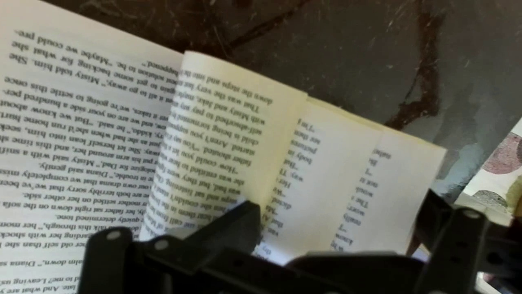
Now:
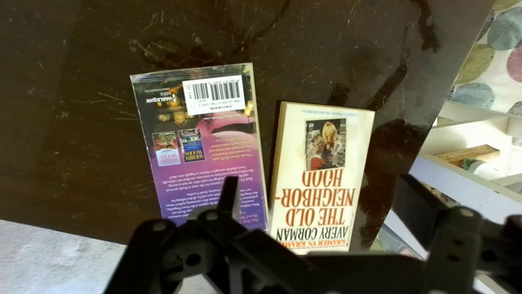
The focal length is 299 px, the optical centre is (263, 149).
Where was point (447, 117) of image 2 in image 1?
hidden
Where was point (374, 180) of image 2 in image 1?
hidden
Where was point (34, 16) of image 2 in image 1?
out of view
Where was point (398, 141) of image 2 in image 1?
hidden
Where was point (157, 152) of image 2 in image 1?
out of view
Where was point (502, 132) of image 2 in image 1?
hidden
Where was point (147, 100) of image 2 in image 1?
out of view
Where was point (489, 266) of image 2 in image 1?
on the gripper
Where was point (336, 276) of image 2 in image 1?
on the gripper
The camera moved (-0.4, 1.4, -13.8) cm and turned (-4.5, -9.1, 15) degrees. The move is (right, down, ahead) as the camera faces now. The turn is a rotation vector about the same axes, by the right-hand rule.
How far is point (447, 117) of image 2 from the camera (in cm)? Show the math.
Same point in image 1: hidden, so can't triangulate
Depth by eye ≈ 78.7 cm
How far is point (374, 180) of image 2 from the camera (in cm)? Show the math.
Same point in image 1: hidden, so can't triangulate
Depth by eye ≈ 37.2 cm
